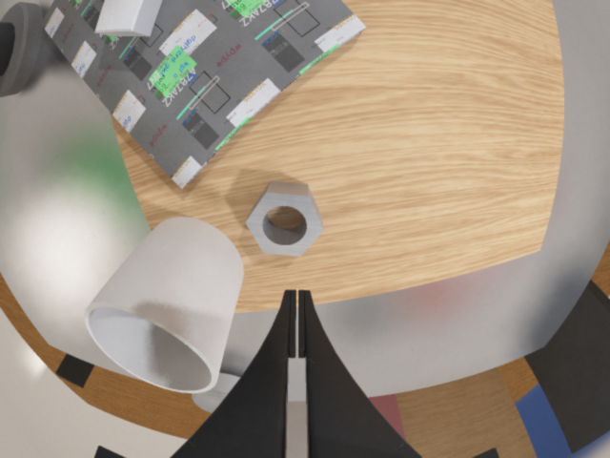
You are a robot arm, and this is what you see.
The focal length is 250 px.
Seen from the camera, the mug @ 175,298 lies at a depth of 102 mm.
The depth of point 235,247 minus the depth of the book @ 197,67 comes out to 66 mm.
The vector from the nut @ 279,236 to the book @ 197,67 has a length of 109 mm.
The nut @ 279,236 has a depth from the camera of 153 mm.
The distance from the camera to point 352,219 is 161 mm.
